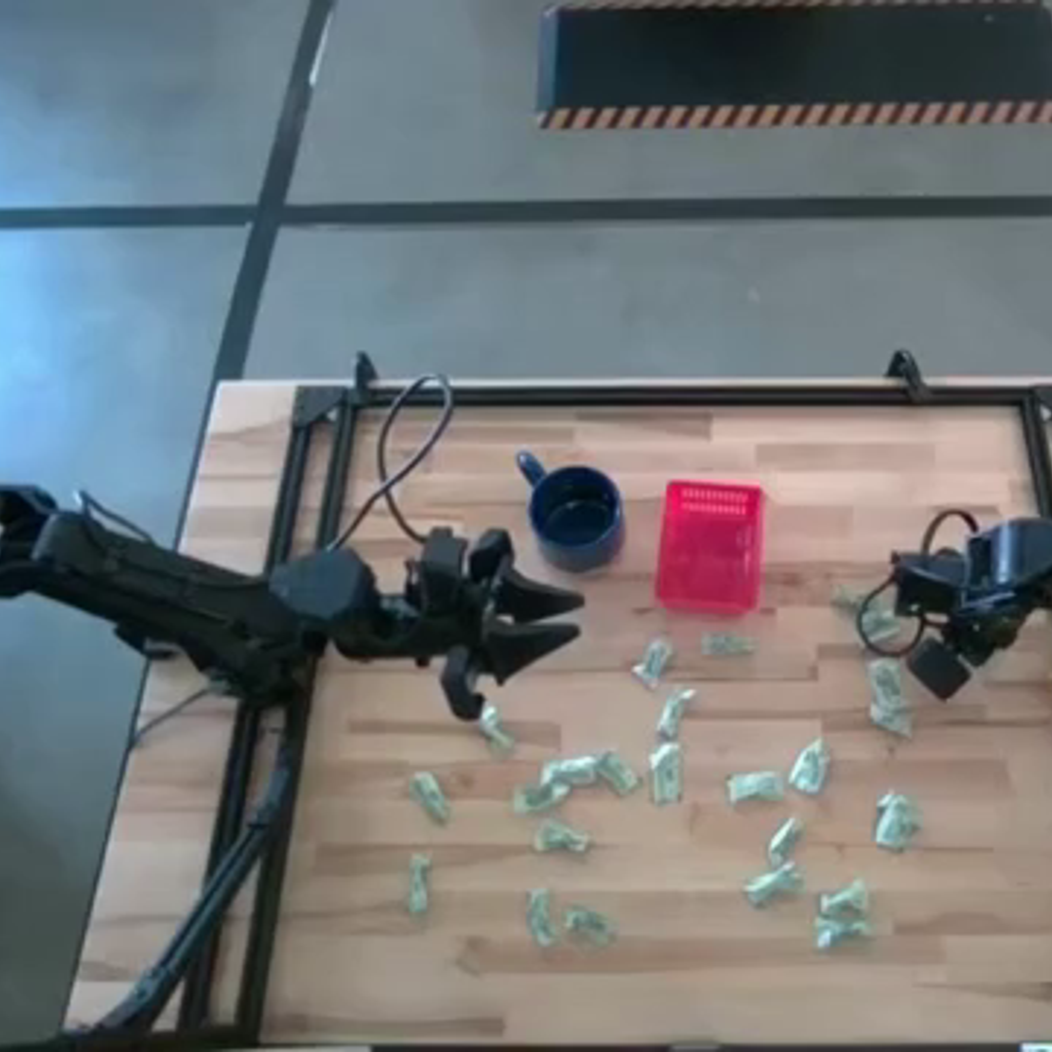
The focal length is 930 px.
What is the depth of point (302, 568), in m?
0.724
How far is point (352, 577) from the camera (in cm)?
71.3
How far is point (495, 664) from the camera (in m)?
0.753
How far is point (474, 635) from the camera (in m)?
0.750
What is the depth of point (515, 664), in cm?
77.4
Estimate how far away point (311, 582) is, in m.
0.715
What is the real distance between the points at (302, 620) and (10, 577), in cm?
21.2
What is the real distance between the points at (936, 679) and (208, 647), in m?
0.714
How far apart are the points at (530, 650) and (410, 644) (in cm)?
10.1
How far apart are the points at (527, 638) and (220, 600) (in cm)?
25.4
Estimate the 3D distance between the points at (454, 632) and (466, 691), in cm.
7.2
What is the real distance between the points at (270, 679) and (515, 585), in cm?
30.7
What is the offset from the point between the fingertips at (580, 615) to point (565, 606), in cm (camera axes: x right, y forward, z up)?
-1.4, 1.6, 0.6
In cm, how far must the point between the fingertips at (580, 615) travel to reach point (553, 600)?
3.0
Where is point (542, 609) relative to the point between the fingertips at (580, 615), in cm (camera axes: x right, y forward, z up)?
-3.5, 2.4, 0.3
